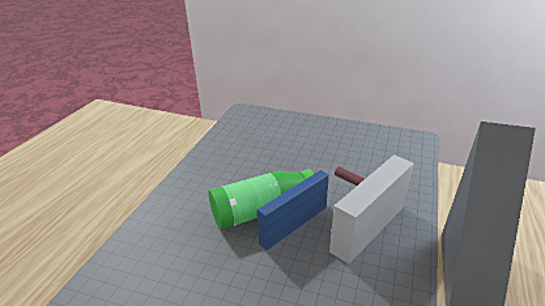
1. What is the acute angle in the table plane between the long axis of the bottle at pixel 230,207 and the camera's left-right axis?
roughly 24°
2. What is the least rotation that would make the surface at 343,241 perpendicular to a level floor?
roughly 0°
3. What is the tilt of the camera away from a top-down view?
roughly 56°
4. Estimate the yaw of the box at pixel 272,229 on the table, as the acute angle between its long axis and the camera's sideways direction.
roughly 43°
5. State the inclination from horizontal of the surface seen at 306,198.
roughly 89°
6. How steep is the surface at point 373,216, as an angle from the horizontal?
roughly 90°
